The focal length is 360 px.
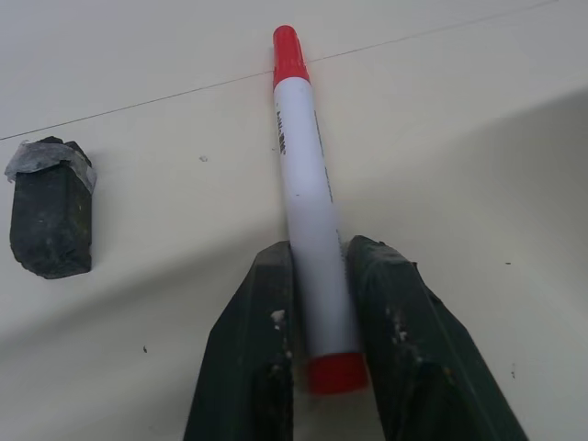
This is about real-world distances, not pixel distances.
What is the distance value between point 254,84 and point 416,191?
0.07 meters

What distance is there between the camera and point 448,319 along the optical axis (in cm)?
6.5

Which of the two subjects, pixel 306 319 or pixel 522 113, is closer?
pixel 306 319

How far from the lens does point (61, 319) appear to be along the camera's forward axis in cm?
9.3

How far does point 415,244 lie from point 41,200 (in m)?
0.10

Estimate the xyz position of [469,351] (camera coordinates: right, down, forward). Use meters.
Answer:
(0.030, 0.022, 0.062)

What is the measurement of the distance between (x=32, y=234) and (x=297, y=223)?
0.222ft

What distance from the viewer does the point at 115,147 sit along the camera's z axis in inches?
4.80

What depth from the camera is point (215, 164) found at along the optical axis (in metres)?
0.12

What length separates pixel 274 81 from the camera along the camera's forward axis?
0.13 meters

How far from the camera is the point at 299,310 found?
0.09 meters

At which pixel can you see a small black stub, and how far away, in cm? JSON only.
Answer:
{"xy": [50, 221], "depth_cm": 9.2}

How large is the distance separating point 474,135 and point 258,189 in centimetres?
7.9

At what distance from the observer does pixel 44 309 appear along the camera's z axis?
3.69 inches

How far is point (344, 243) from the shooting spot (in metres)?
0.10

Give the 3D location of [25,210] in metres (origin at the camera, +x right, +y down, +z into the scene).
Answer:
(-0.070, -0.003, 0.093)

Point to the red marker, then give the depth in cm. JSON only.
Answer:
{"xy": [308, 203], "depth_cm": 10.4}

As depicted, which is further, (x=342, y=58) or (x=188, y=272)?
(x=342, y=58)
